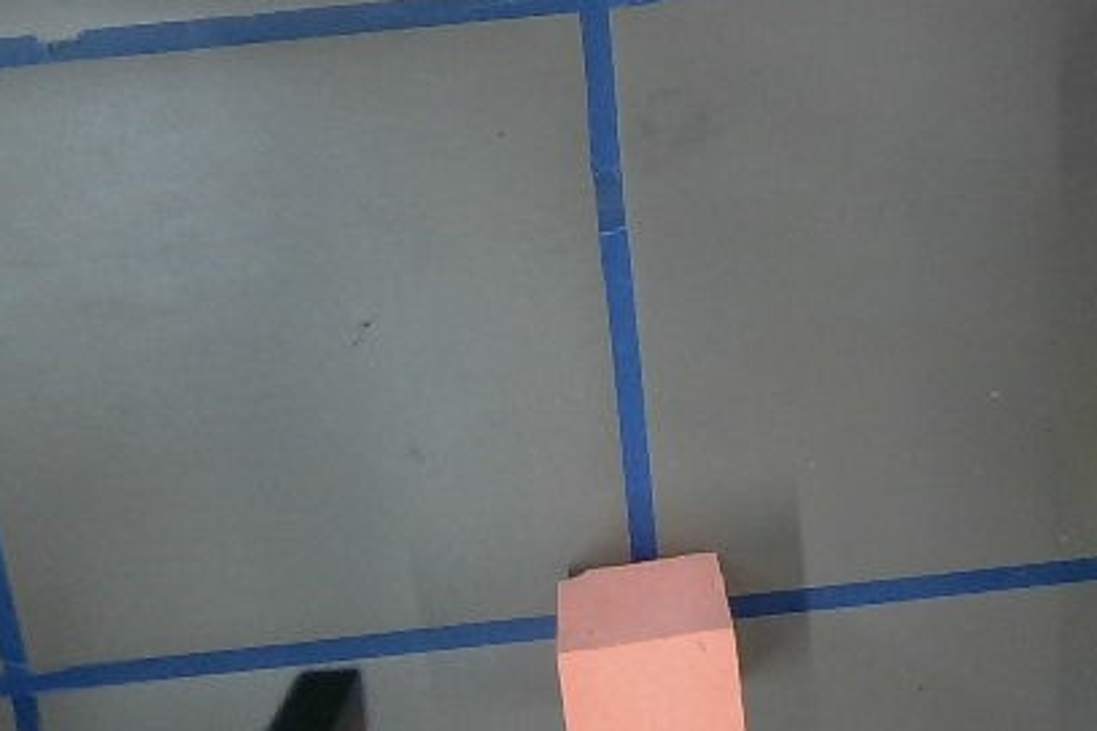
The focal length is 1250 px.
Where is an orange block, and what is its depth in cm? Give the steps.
Pixel: (645, 629)
Opposite edges: (561, 690), (737, 664)
Size in pixels = sqrt((737 - 561)^2 + (690 - 664)^2) = 178 px
Actual size: about 6.1 cm
Distance from the camera = focal length * actual size / size in pixels = 1250 * 6.1 / 178 = 42.8 cm
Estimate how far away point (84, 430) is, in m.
0.46
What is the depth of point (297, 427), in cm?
46.5
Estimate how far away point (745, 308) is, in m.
0.46
